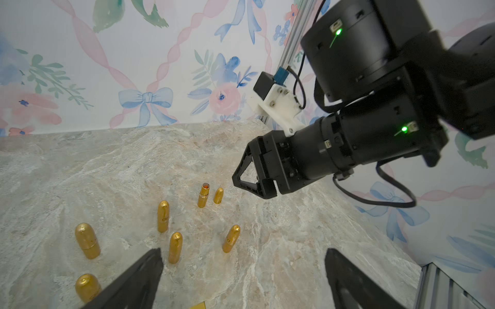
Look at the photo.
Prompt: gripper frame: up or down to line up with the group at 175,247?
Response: Shift down.

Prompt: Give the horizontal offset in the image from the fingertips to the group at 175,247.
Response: 4.1 inches left, more or less.

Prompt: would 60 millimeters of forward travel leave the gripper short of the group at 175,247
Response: Yes.

